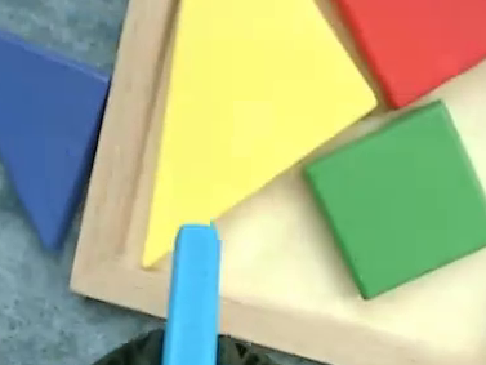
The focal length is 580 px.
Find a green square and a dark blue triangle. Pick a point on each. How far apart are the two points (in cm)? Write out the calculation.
Green square: pixel (402, 197), depth ≈ 13.5 cm
Dark blue triangle: pixel (31, 105), depth ≈ 14.1 cm
Offset across the image ≈ 9.1 cm
Depth offset = 14.1 − 13.5 = 0.6 cm
Total distance = √(offset across the image² + depth offset²) = √(9.1² + 0.6²) = 9.1 cm
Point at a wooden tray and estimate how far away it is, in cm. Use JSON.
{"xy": [339, 338], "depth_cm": 14.3}
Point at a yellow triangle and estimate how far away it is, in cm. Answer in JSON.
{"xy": [243, 85], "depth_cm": 13.4}
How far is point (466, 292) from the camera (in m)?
0.14
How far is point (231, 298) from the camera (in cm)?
14.5
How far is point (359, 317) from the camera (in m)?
0.15
